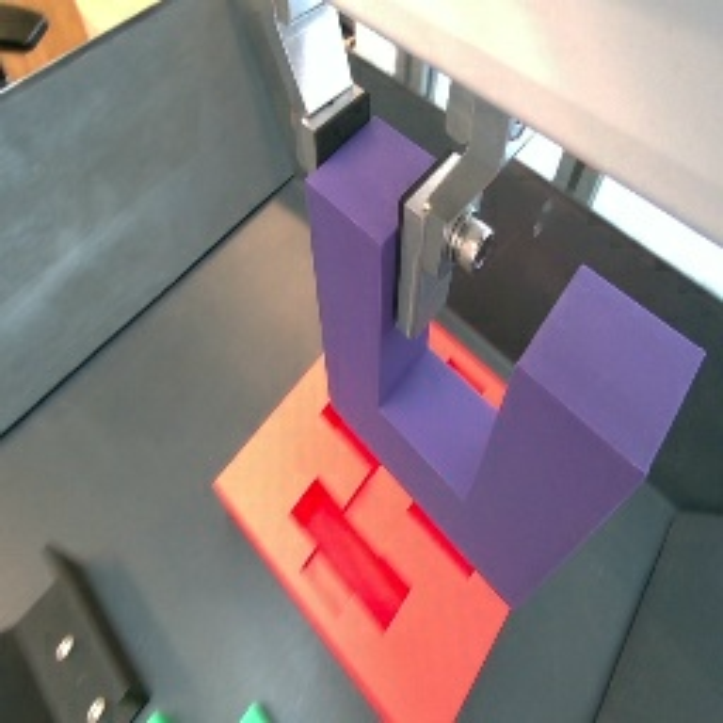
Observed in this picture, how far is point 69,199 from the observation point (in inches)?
18.80

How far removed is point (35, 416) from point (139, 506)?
0.152 meters

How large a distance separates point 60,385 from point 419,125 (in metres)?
0.443

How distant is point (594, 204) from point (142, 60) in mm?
518

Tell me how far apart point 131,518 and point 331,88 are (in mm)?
398

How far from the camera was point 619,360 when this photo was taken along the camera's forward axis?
0.316ft

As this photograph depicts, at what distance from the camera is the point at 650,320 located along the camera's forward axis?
0.330ft

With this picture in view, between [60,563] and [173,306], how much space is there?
0.242 meters

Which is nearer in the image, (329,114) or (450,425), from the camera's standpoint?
(329,114)

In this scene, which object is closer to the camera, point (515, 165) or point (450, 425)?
point (450, 425)

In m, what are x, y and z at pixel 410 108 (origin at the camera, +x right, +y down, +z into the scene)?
(0.060, -0.198, 0.458)

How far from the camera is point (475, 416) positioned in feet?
0.538

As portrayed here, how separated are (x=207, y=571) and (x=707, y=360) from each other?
44.5cm

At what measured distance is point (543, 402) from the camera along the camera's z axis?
9.6cm

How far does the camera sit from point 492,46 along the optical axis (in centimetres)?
6.6

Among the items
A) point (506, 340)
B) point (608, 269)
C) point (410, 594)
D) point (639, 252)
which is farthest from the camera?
point (506, 340)

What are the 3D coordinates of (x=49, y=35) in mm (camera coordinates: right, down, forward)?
(-1198, -964, 1722)

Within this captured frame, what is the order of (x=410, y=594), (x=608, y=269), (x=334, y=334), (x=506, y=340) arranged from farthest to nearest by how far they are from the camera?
(x=506, y=340), (x=608, y=269), (x=410, y=594), (x=334, y=334)

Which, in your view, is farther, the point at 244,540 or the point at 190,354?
the point at 190,354

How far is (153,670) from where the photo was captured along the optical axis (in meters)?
0.366

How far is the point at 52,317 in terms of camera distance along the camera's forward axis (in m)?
0.473

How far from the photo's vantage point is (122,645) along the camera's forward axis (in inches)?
14.61

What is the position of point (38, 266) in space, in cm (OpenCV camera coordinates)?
(-33.7, -7.6, 46.6)
